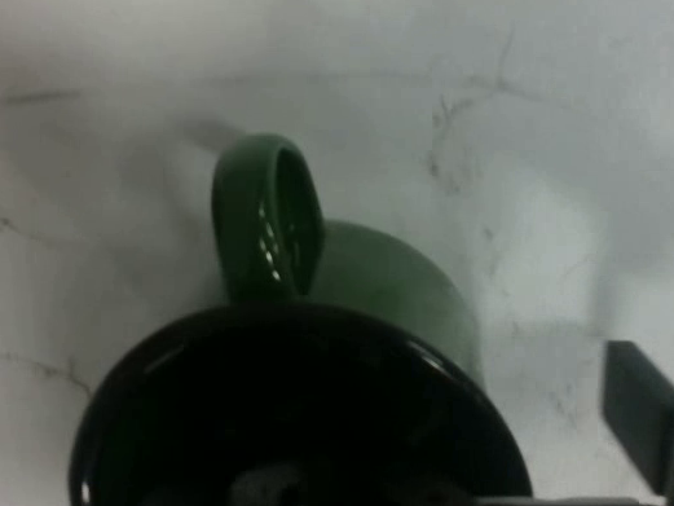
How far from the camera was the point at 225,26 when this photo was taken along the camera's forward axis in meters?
0.194

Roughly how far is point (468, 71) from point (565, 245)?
53 millimetres

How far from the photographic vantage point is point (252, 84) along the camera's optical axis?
0.200 meters

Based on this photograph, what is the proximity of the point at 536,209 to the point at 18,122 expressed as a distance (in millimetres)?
138

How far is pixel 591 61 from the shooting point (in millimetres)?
190

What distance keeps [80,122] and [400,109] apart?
0.274 ft

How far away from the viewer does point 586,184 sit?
0.650 ft

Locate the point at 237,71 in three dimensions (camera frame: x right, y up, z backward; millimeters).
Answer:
(-25, 46, -200)

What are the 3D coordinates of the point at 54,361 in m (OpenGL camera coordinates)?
(-0.083, -0.032, -0.234)

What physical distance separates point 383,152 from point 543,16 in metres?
0.051

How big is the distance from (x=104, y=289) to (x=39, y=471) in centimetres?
6.7

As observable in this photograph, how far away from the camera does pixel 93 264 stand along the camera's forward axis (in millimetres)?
222

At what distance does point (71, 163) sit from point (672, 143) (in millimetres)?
154

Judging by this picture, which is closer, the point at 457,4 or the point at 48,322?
the point at 457,4

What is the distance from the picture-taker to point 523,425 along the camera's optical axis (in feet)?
0.740

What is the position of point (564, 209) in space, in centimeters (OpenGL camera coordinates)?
(5.9, 1.2, -20.4)

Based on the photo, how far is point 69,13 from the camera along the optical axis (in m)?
0.197

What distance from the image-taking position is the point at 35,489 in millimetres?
249

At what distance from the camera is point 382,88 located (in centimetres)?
19.5
